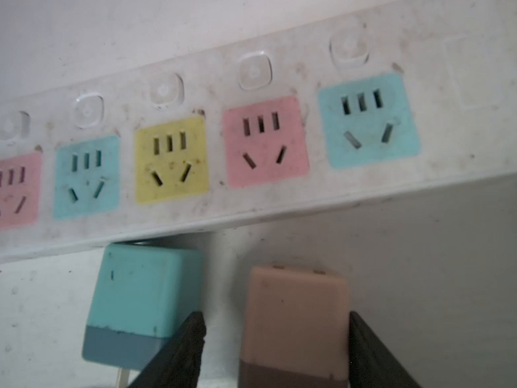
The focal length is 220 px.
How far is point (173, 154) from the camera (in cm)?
9.8
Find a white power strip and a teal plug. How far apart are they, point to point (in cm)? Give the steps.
White power strip: pixel (441, 43), depth ≈ 8.9 cm
Teal plug: pixel (145, 299), depth ≈ 9.2 cm
Offset across the image ≈ 15.5 cm
Depth offset = 9.2 − 8.9 = 0.3 cm
Distance = √(offset across the image² + depth offset²) = √(15.5² + 0.3²) = 15.5 cm
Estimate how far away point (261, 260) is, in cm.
11.5
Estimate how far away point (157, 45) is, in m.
0.15
